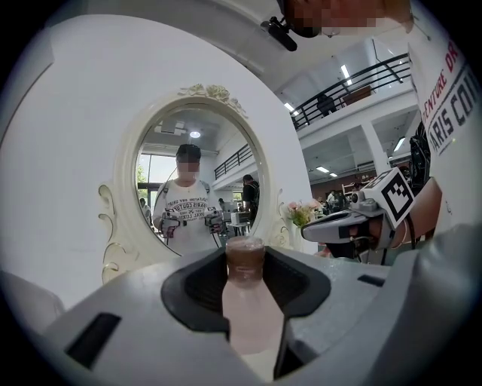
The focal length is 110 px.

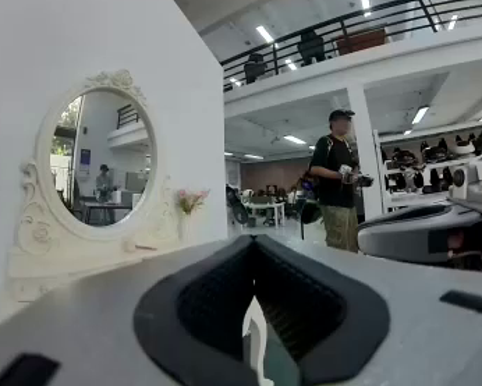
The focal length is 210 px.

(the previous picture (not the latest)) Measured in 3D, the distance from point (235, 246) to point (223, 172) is 34.0 centimetres.
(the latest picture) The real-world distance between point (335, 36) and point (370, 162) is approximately 233.1 centimetres.
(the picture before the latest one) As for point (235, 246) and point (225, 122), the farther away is point (225, 122).
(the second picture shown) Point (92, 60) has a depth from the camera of 65.3 centimetres.
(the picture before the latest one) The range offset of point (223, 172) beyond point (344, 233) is 27.5 centimetres.
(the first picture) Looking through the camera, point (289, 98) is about 372.5 centimetres away.
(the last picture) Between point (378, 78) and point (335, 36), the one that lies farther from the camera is point (335, 36).
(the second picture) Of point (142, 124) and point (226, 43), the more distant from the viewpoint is point (226, 43).
